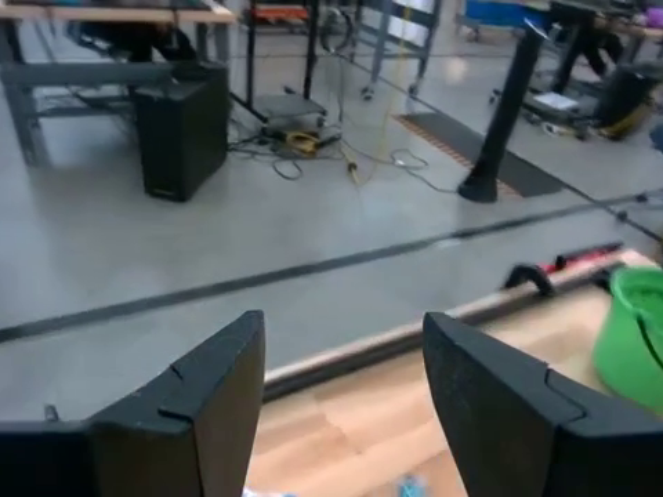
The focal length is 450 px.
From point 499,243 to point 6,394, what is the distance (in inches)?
90.28

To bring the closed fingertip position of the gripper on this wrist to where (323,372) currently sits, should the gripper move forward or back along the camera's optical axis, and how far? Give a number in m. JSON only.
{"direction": "forward", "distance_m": 0.439}

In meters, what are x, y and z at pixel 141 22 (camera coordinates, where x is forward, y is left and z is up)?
(2.442, 1.065, 1.266)

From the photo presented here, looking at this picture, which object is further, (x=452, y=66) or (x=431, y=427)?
(x=452, y=66)

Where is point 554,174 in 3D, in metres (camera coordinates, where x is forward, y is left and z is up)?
(3.333, -1.612, 0.535)

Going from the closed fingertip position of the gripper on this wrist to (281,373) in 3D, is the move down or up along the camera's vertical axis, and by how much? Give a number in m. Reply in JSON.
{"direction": "down", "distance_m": 0.131}

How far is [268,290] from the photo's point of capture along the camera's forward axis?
1920 mm

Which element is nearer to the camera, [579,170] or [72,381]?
[72,381]

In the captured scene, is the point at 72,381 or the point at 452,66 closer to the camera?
the point at 72,381

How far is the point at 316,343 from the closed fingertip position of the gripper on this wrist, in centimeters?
162.9

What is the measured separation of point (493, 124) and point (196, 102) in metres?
1.68

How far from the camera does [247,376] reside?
84 millimetres

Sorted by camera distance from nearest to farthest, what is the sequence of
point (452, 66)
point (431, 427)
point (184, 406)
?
point (184, 406)
point (431, 427)
point (452, 66)

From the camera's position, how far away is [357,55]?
15.380 ft

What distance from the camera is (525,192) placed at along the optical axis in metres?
3.04

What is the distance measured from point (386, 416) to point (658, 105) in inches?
190.24

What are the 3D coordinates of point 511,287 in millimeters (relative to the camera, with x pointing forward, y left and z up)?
(770, -302, -66)

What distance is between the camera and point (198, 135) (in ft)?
7.84

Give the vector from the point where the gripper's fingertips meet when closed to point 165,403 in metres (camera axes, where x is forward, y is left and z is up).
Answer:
(-0.049, 0.027, -0.002)

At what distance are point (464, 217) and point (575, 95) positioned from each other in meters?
2.83

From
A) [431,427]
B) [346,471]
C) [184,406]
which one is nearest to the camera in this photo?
[184,406]

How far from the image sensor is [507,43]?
18.144 ft

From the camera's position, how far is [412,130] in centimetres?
368.5

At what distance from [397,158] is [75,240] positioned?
212.9 cm

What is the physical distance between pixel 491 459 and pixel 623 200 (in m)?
3.62

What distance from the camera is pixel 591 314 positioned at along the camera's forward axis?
0.73 m

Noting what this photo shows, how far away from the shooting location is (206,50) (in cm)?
279.0
